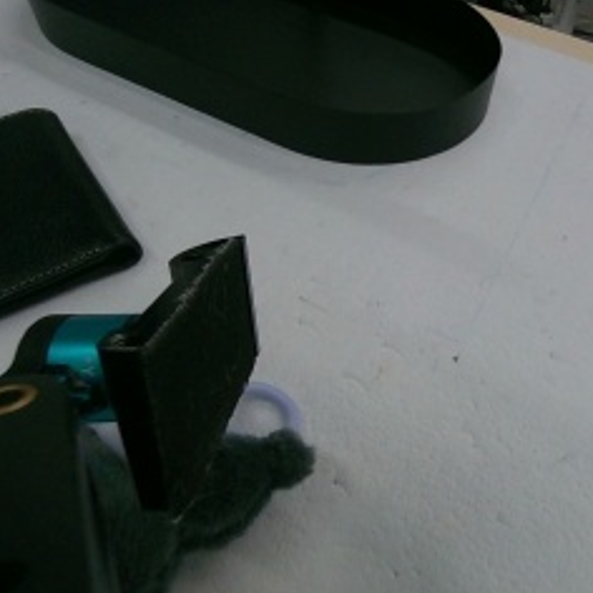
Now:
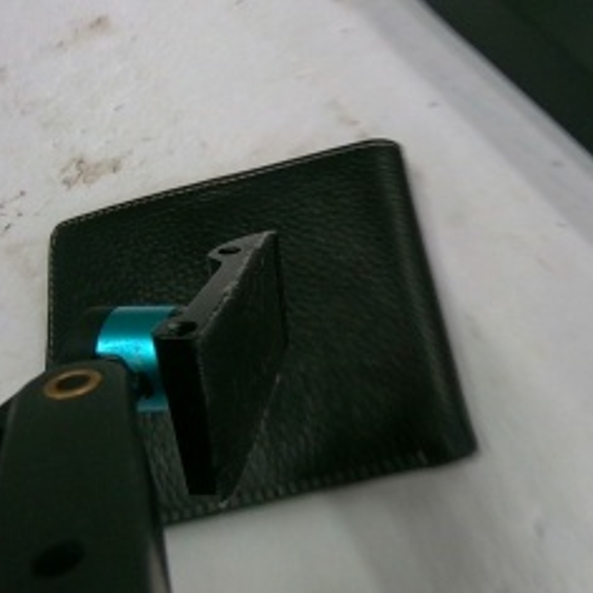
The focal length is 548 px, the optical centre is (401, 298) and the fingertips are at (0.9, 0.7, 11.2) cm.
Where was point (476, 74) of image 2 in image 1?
[111, 83]
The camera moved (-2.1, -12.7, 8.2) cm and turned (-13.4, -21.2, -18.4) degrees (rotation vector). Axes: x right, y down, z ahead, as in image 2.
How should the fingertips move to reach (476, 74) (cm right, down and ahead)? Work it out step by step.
Match in image 1: (111, 83)
Lens distortion: small
Corrected for the turn = (111, 83) rotated by (13.4, 21.2, 18.4) degrees = (415, -106)
Shift in y = -106 - 74 = -180 px
Pixels from centre = -106 - 298 = -404 px
Depth = (focal length * move down - pixels from centre * move ahead) / shift = (548 * (-12.7) - (-404) * 8.2) / (-180) = (-6959.6 - (-3312.8)) / (-180) = -3646.8 / (-180) = 20.3 cm
Right of the camera = (x - centre x) * depth / focal length = (476 - 401) * 20.3 / 548 = 2.8 cm
Down from the camera = (y - centre y) * depth / focal length = (74 - 298) * 20.3 / 548 = -8.3 cm
From the fingertips = (right, down, depth) - fingertips = (2.8, -8.3, 20.3) - (0.9, 0.7, 11.2) = (1.9, -9.0, 9.1) cm
Between the fingers? no
